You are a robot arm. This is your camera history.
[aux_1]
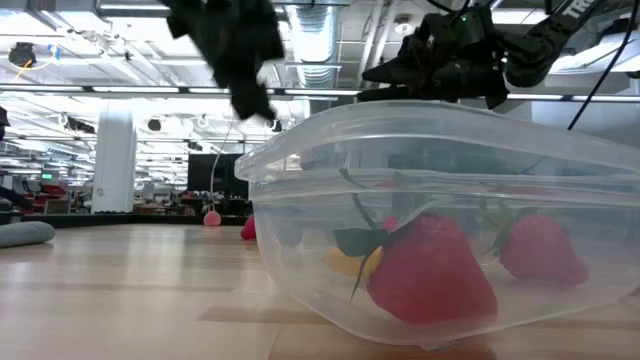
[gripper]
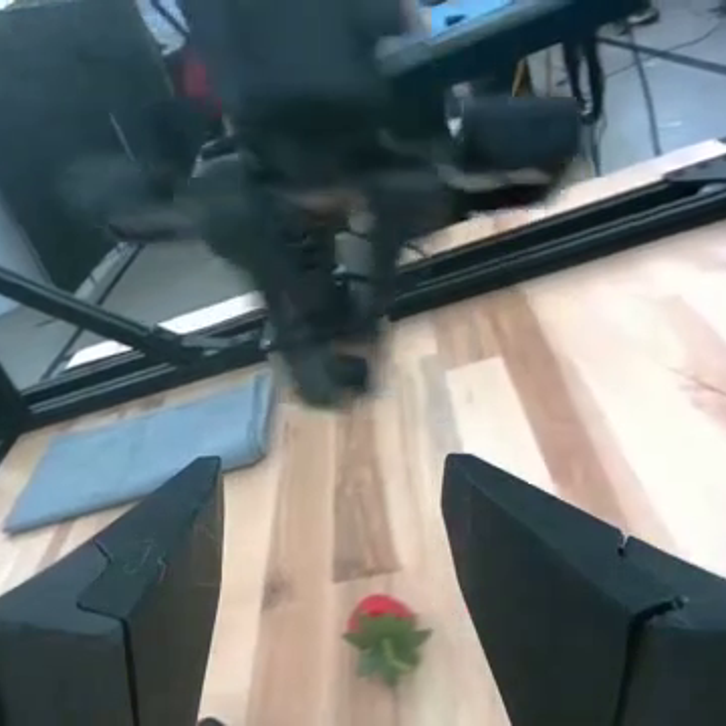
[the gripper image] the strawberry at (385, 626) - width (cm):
3.5
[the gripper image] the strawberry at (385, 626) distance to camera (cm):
30.2
